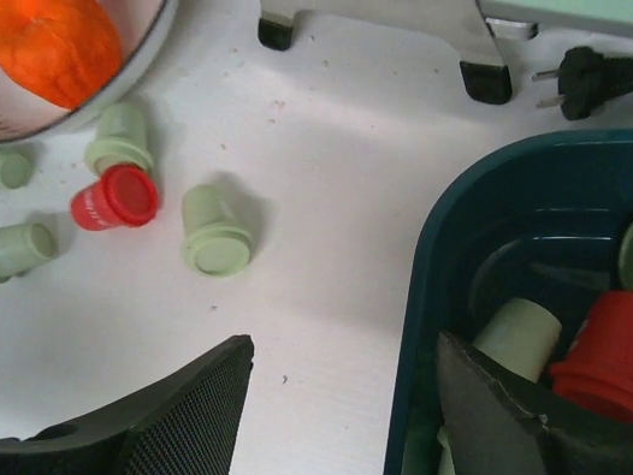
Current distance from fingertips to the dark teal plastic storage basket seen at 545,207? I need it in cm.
11.0 cm

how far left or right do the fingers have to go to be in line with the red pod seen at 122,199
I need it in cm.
11.7 cm left

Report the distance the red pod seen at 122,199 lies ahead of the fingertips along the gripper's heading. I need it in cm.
12.3 cm

